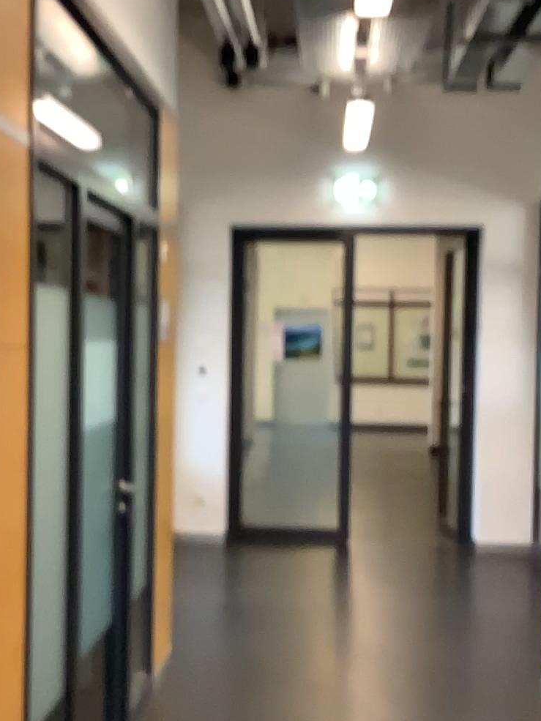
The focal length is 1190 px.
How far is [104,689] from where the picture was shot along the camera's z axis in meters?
4.37

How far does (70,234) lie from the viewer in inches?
157

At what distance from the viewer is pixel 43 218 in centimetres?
374

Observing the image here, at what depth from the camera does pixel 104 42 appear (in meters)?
3.92

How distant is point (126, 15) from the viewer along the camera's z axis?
410 cm
